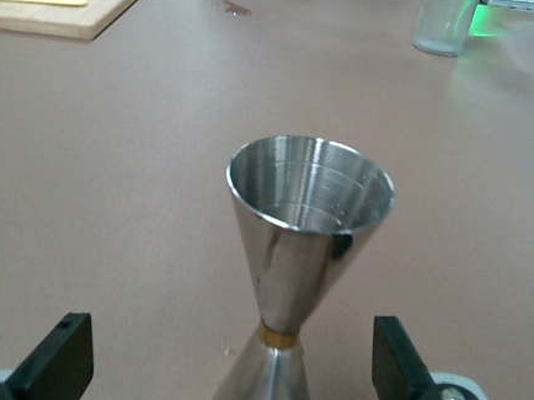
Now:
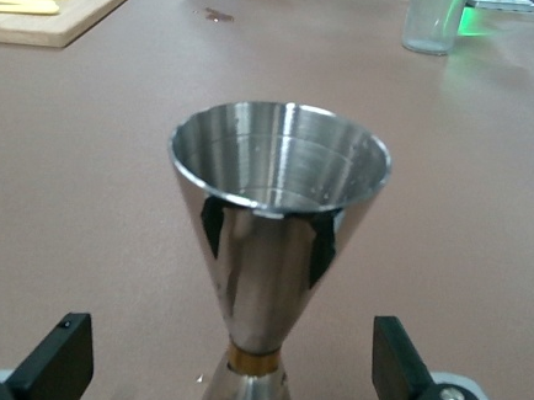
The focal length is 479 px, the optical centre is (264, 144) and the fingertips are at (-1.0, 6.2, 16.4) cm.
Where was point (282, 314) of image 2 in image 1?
[302, 304]
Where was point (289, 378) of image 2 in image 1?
[305, 354]
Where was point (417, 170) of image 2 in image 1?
[422, 172]
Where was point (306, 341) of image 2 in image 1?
[317, 324]
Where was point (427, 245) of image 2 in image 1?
[426, 244]
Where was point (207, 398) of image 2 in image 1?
[238, 366]
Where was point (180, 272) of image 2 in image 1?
[202, 263]
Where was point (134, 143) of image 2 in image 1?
[161, 139]
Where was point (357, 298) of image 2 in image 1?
[362, 290]
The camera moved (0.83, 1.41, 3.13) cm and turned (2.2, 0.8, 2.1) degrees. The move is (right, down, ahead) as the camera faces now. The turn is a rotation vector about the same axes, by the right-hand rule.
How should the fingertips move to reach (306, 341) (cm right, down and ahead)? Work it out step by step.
Match in image 1: (317, 324)
Lens distortion: small
Corrected for the turn = (317, 324) rotated by (-2.2, -0.8, -2.1) degrees = (318, 343)
Disparity in x = 318 - 306 = 12 px
Pixels from centre = 318 - 264 = 54 px
Depth = (focal length × move right - pixels from centre × move ahead) / disparity = (479 × 0.83 - 54 × 3.13) / 12 = (397.57 - 169.02) / 12 = 228.55 / 12 = 19.0 cm
Right of the camera = (x - centre x) × depth / focal length = (306 - 264) × 19.0 / 479 = 1.7 cm
Down from the camera = (y - centre y) × depth / focal length = (341 - 144) × 19.0 / 479 = 7.8 cm
From the fingertips = (right, down, depth) - fingertips = (1.7, 7.8, 19.0) - (-1.0, 6.2, 16.4) = (2.7, 1.6, 2.6) cm
Between the fingers? no
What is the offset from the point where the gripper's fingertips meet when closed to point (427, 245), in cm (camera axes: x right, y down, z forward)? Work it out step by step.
Match in image 1: (426, 244)
Lens distortion: small
Corrected for the turn = (426, 244) rotated by (-2.2, -0.8, -2.1) degrees = (424, 257)
Disparity in y = 257 - 245 = 12 px
Pixels from centre = 257 - 144 = 113 px
Depth = (focal length × move down - pixels from centre × move ahead) / disparity = (479 × 1.41 - 113 × 3.13) / 12 = (675.39 - 353.69) / 12 = 321.7 / 12 = 26.8 cm
Right of the camera = (x - centre x) × depth / focal length = (427 - 264) × 26.8 / 479 = 9.1 cm
Down from the camera = (y - centre y) × depth / focal length = (245 - 144) × 26.8 / 479 = 5.7 cm
From the fingertips = (right, down, depth) - fingertips = (9.1, 5.7, 26.8) - (-1.0, 6.2, 16.4) = (10.1, -0.5, 10.4) cm
Between the fingers? no
